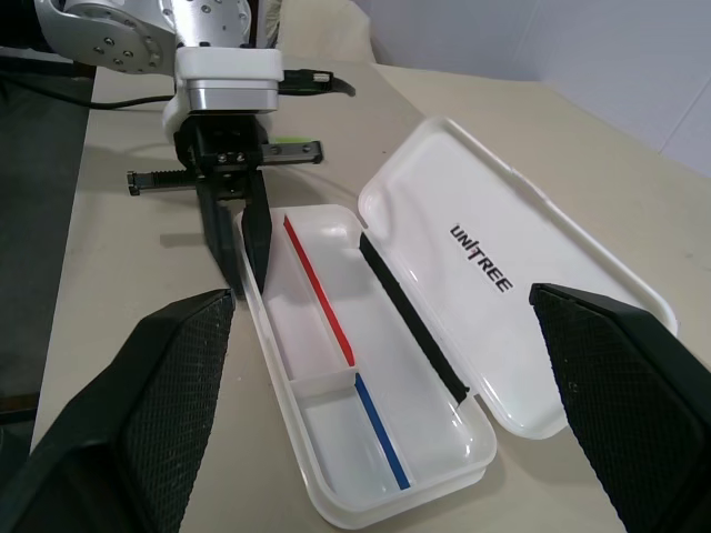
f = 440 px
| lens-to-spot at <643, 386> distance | 2.5 inches |
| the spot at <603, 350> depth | 2.9 inches |
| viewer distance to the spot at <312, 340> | 9.7 inches |
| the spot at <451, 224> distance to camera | 10.2 inches |
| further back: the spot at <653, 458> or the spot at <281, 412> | the spot at <281, 412> |
